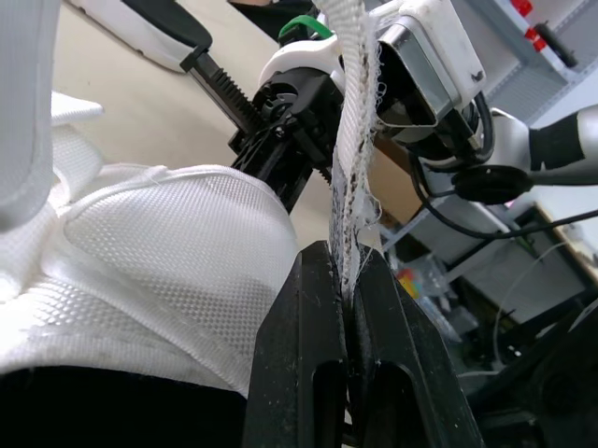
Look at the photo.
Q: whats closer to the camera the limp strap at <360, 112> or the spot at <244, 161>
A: The closer one is the limp strap at <360, 112>.
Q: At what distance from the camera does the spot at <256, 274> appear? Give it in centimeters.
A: Depth: 10.8 centimeters.
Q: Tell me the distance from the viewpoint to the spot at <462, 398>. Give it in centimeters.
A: About 5.8 centimeters from the camera.
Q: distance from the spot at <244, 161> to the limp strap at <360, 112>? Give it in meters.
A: About 0.117 meters apart.
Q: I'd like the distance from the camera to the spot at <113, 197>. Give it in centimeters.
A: The depth is 9.3 centimeters.
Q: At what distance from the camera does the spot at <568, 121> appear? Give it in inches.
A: Around 12.0 inches.
